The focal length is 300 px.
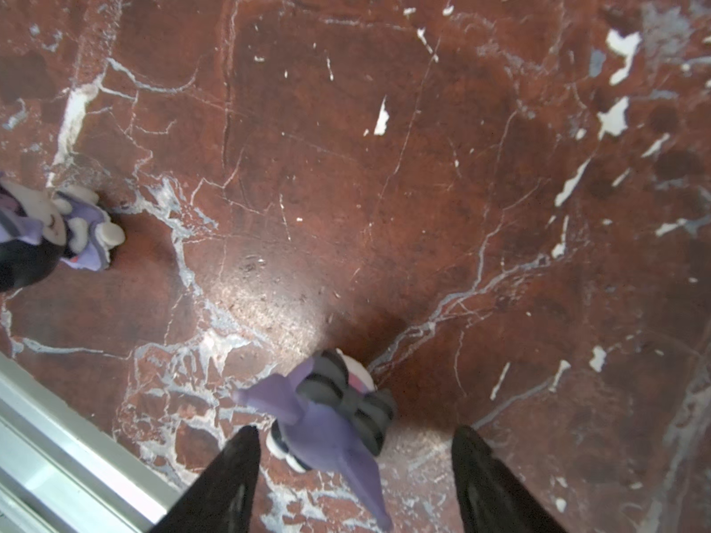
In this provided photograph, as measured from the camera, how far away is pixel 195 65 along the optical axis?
12.8cm

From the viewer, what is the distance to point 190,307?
0.437 feet

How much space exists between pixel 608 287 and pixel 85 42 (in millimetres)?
239

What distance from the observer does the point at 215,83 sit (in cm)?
12.8

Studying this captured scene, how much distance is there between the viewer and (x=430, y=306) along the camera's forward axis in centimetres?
12.0

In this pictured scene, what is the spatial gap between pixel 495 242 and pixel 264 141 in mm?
101

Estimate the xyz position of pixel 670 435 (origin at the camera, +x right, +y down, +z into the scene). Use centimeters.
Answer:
(11.6, 5.8, 11.1)

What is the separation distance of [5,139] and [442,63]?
0.203 metres

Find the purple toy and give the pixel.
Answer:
[333,415]

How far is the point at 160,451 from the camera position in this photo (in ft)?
0.453

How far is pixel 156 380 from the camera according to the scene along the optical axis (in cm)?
13.7

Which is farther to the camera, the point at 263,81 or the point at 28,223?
the point at 263,81

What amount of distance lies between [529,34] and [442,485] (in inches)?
6.54

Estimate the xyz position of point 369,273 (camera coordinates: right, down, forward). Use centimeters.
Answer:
(0.5, 0.3, 12.3)

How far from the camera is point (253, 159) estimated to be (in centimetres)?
12.7

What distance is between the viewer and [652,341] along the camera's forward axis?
111 mm
